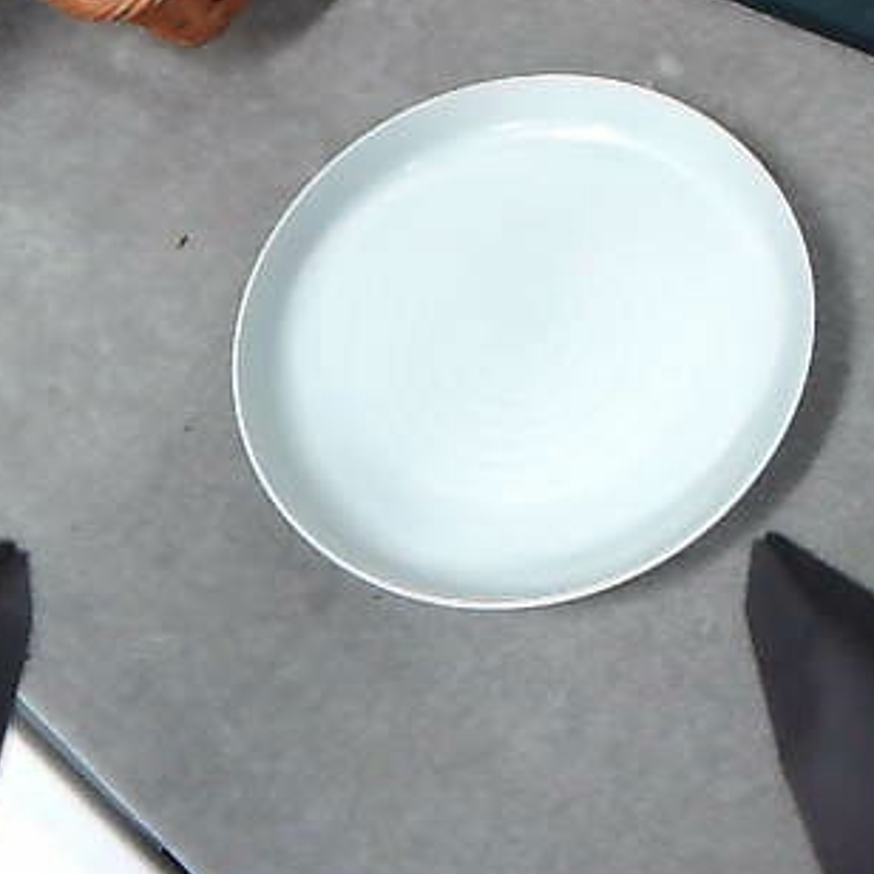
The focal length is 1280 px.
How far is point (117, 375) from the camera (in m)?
0.46
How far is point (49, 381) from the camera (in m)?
0.47
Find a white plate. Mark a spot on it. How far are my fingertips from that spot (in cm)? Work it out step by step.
Where the fingertips would meet: pixel (399, 579), depth ≈ 12.3 cm
White plate: pixel (529, 341), depth ≈ 40.8 cm
Forward = object depth - fingertip depth = 40.8 - 12.3 = 28.5 cm
Right of the fingertips ≈ 4.4 cm
Down from the fingertips ≈ -0.7 cm
Total distance = √(forward² + right² + down²) = √(28.5² + 4.4² + (-0.7)²) = 28.8 cm
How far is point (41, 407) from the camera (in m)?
0.46
